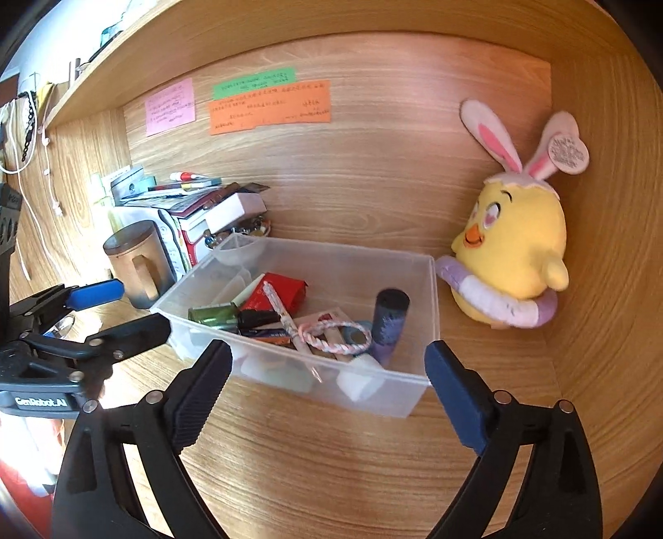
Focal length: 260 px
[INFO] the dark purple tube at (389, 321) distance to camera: 0.187 meters
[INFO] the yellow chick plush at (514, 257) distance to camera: 0.195 meters
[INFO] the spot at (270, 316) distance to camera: 0.269 meters
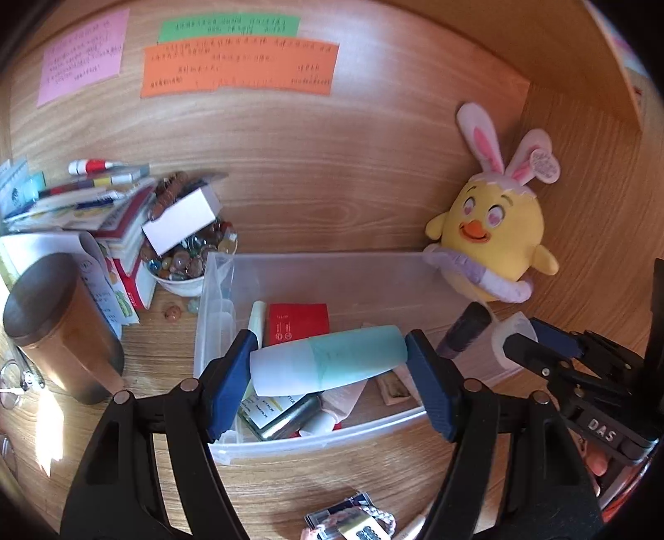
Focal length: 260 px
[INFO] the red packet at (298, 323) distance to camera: 0.228 meters
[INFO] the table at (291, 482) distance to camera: 0.142 meters
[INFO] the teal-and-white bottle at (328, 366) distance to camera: 0.102 meters
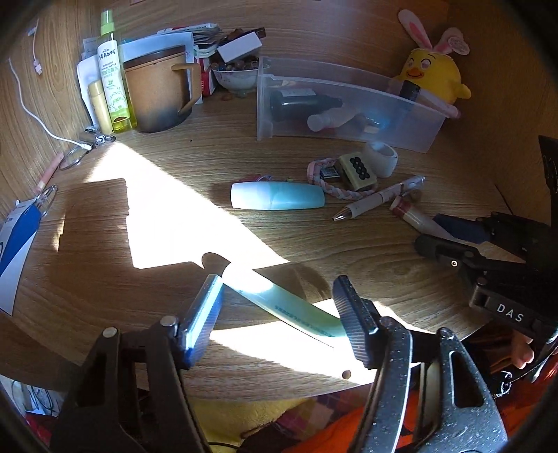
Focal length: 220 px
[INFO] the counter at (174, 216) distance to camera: 0.158 meters
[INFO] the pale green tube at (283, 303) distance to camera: 0.107 meters
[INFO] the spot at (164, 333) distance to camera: 0.065 meters
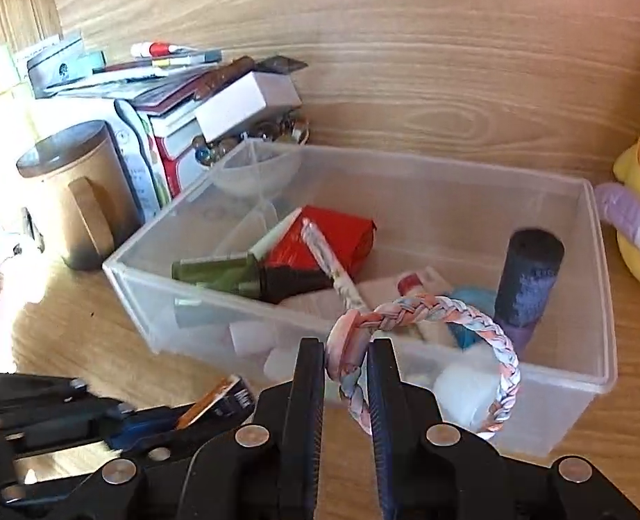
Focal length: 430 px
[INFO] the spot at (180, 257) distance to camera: 0.275 meters
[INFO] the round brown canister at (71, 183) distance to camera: 0.295 meters
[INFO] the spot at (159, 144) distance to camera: 0.362 meters
